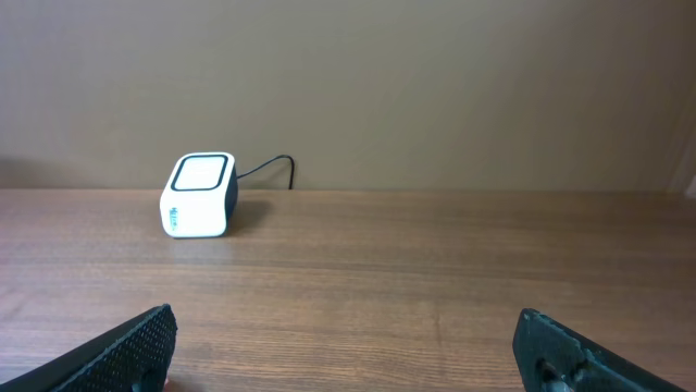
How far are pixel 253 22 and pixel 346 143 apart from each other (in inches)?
9.29

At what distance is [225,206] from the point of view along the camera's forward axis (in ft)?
1.600

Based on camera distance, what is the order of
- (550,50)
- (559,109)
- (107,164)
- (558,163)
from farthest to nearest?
(107,164) → (558,163) → (559,109) → (550,50)

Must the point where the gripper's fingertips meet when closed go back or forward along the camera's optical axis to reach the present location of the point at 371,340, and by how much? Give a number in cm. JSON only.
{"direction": "forward", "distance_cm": 23.3}

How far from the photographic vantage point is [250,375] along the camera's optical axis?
0.296 meters

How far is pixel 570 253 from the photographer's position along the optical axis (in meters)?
0.446

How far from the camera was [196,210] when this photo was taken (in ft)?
1.574

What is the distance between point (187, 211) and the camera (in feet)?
1.574

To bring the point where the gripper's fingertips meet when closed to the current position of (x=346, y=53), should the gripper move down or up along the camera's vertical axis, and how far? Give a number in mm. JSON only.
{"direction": "up", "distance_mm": 254}

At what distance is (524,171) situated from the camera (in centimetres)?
61.3

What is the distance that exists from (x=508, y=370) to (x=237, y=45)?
0.552 meters

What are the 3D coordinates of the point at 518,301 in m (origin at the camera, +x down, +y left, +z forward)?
(0.112, -0.183, 0.370)

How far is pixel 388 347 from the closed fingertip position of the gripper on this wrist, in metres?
0.251

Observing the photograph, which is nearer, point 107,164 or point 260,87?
point 260,87

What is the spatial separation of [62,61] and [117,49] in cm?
10.3

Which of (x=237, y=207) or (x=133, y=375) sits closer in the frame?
(x=133, y=375)

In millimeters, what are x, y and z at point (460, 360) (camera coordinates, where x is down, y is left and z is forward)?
(144, -101, 305)

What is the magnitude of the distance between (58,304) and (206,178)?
223 mm

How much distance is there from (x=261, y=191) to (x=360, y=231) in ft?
0.746

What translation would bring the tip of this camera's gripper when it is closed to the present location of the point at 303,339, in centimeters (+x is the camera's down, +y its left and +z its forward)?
(10.0, 3.8, 23.6)

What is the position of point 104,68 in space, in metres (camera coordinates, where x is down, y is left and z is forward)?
(-0.210, 0.396, 0.578)

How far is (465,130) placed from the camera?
0.587 metres

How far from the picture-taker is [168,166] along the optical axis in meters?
0.648

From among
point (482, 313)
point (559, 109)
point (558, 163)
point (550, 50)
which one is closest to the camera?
point (482, 313)

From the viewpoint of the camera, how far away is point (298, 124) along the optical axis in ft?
1.970

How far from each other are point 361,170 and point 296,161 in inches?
4.61
